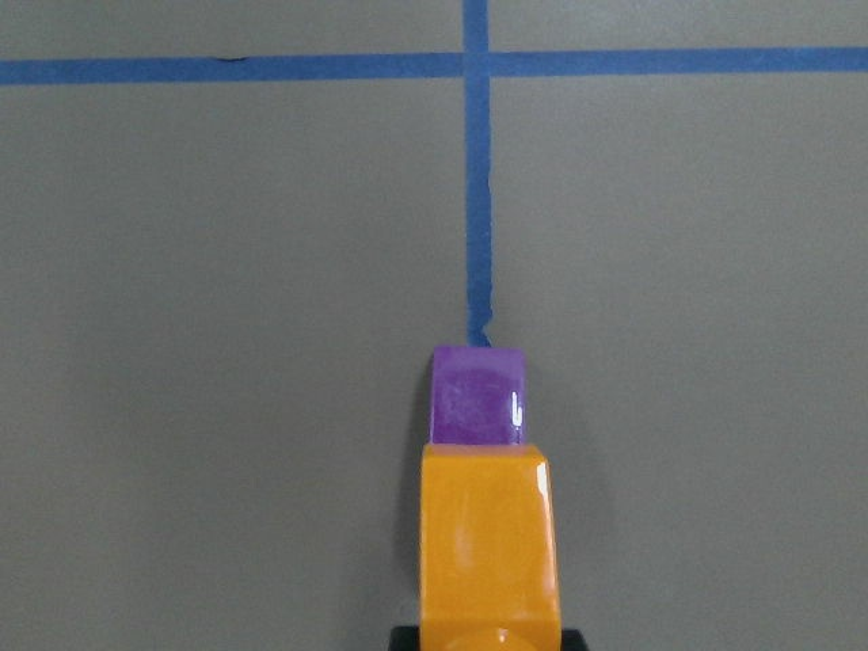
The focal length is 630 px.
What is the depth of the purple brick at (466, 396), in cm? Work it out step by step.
Physical size ≈ 3.0 cm
Edge pixels: (430, 396), (524, 396)
Apparent size = 524 - 430 = 94 px
Depth = focal length × physical size / apparent size = 630 × 3.0 / 94 = 20.1 cm
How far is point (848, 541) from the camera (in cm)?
22.7
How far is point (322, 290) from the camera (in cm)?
23.5
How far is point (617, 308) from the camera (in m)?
0.233
